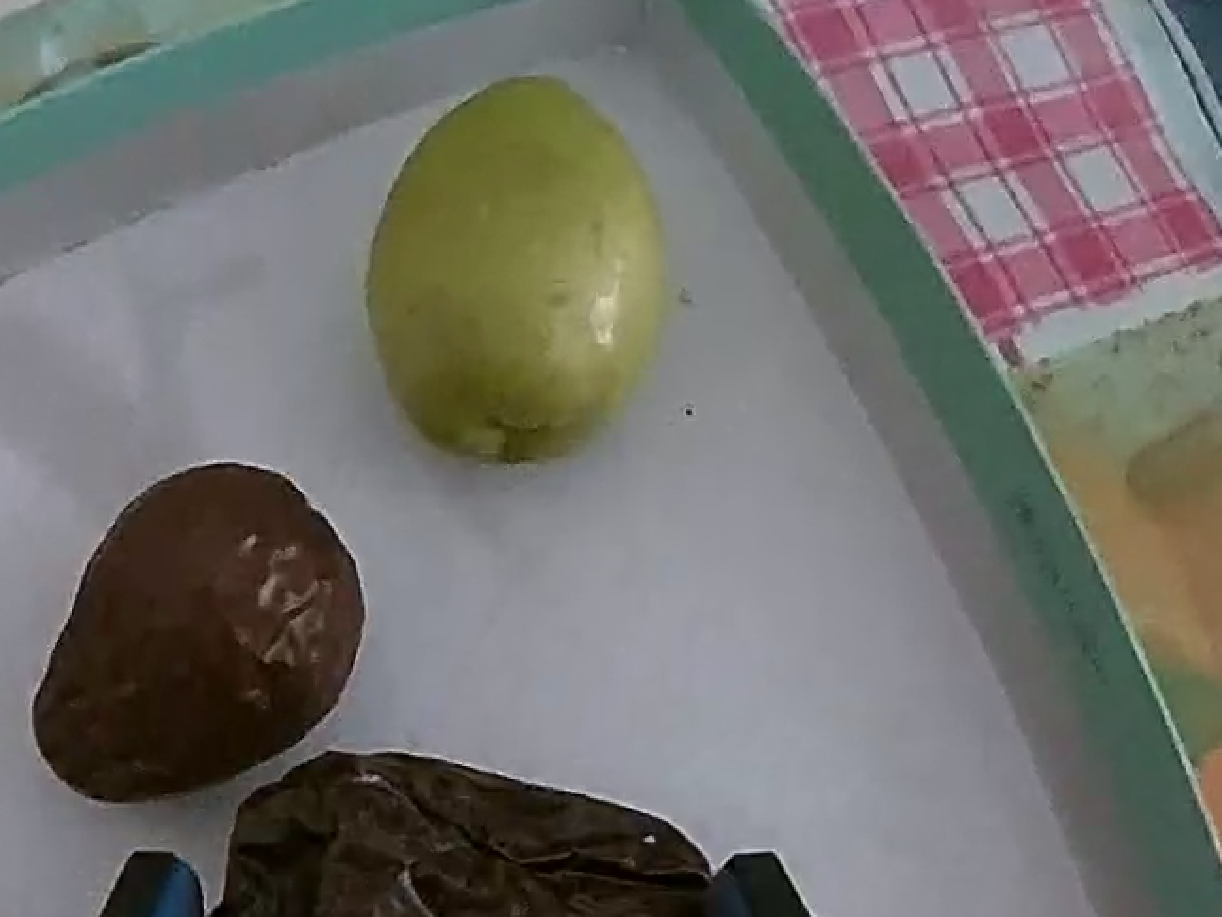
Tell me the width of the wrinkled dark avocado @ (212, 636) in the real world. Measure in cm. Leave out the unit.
3
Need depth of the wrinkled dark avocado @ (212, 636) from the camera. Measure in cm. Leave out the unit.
13
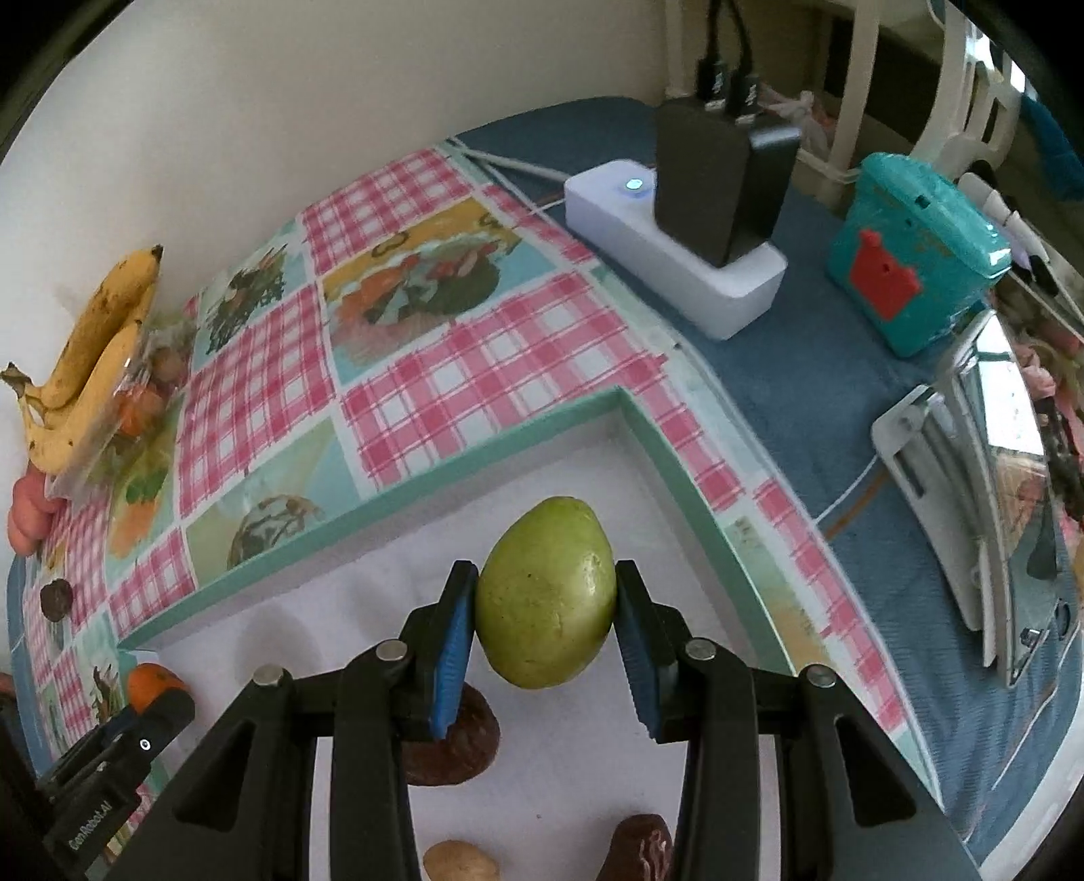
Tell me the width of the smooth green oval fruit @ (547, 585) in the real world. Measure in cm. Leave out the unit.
4
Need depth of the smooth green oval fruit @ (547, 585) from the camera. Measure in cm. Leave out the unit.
10
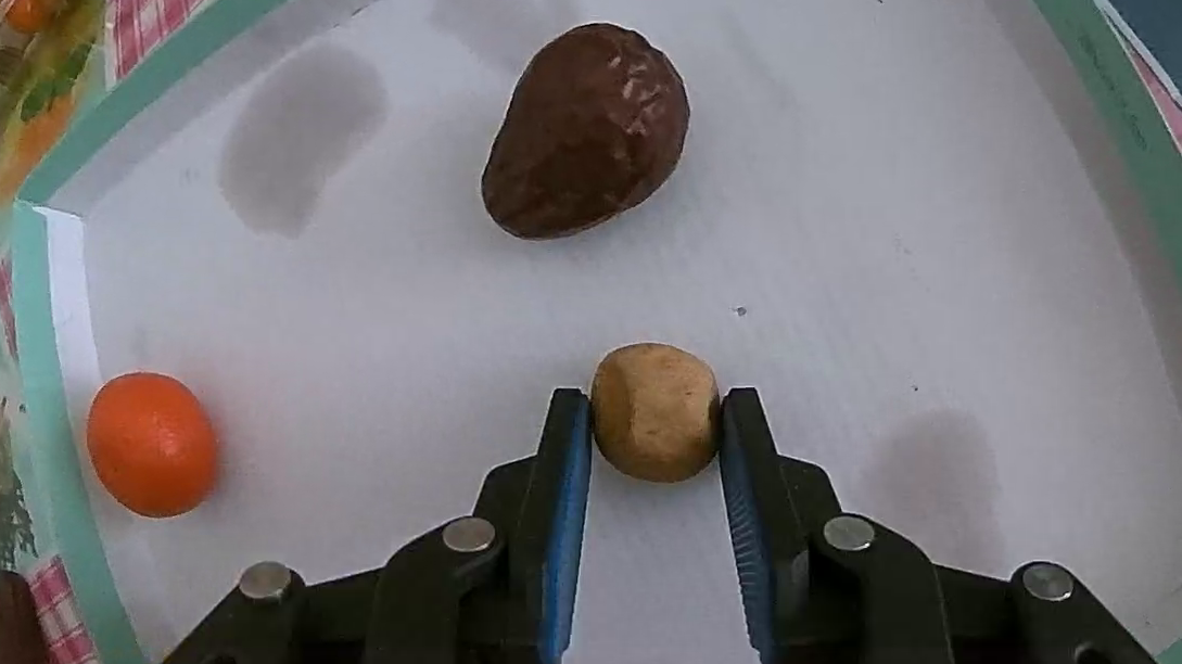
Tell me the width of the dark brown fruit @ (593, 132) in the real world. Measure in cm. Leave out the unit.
3
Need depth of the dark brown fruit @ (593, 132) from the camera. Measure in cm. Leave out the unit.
12
